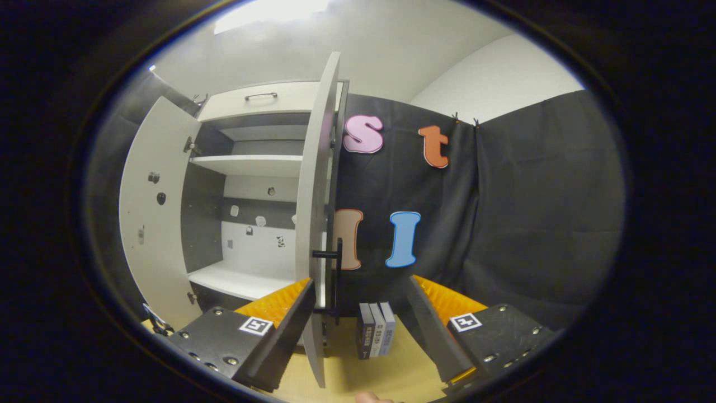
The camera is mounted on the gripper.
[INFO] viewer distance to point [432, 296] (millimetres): 104
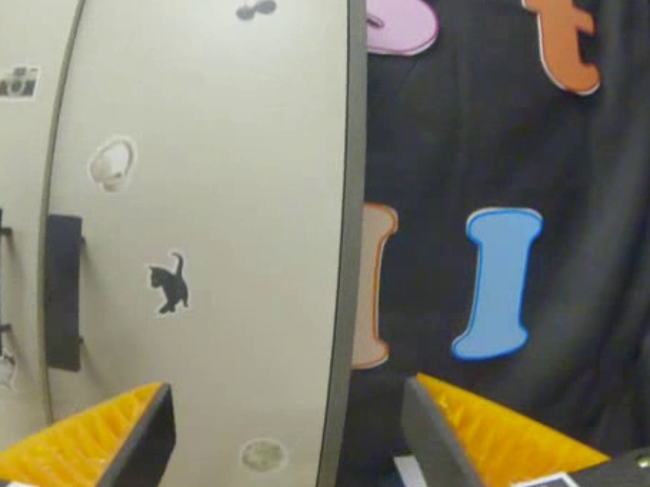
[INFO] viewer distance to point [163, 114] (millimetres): 349
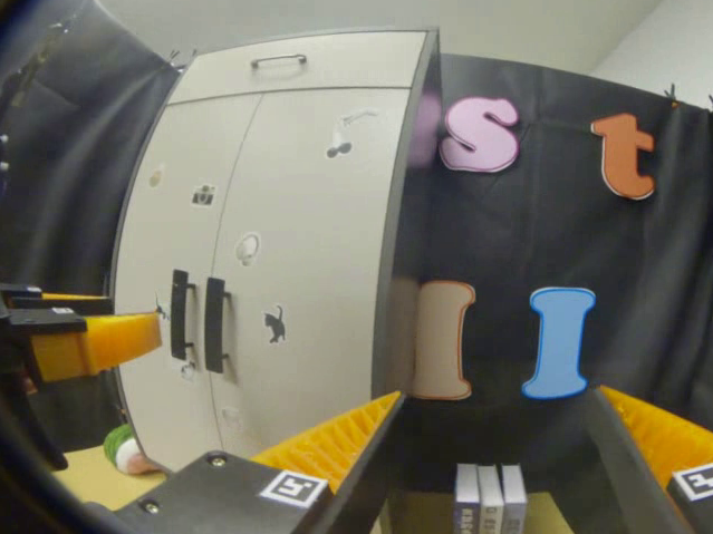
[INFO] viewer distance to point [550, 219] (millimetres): 665
